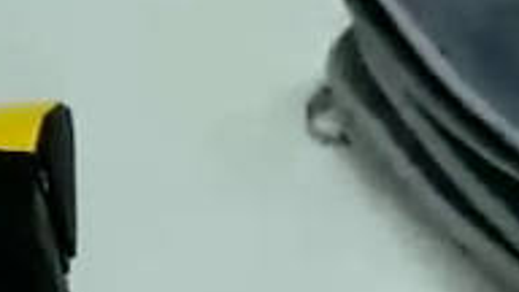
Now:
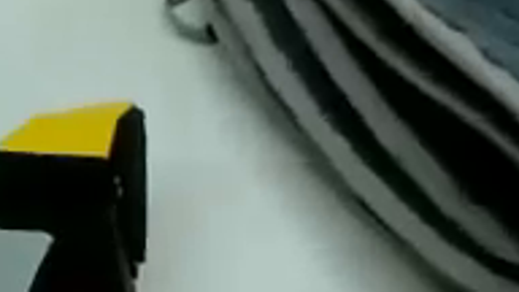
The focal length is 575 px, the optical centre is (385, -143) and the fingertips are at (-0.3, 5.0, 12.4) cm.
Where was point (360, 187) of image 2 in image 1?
[463, 237]
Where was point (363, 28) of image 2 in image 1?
[455, 127]
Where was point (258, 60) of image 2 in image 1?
[381, 154]
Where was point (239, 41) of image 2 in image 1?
[365, 141]
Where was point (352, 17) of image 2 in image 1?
[447, 120]
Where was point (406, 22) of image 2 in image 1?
[482, 122]
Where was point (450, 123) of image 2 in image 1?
out of view
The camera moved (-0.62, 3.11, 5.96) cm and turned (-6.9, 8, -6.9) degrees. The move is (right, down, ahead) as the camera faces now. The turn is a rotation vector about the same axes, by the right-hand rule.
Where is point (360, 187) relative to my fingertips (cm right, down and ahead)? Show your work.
In image 1: (463, 237)
Lens distortion: too large to triangulate
Depth by eye ≈ 13.0 cm
Right of the camera ≈ -0.6 cm
Down from the camera ≈ 8.5 cm
From the fingertips = (right, down, depth) − fingertips = (-0.6, 8.5, 13.0) − (-0.3, 5.0, 12.4) = (-0.3, 3.5, 0.6) cm
Between the fingers? no
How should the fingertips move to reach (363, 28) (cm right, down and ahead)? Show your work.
In image 1: (455, 127)
Lens distortion: too large to triangulate
Depth by eye ≈ 13.4 cm
Right of the camera = (x − centre x) × depth ÷ focal length = (363 − 385) × 13.4 ÷ 575 = -0.5 cm
Down from the camera = (y − centre y) × depth ÷ focal length = (28 − (-143)) × 13.4 ÷ 575 = 4.0 cm
From the fingertips = (right, down, depth) − fingertips = (-0.5, 4.0, 13.4) − (-0.3, 5.0, 12.4) = (-0.2, -1.0, 1.0) cm
Between the fingers? maybe
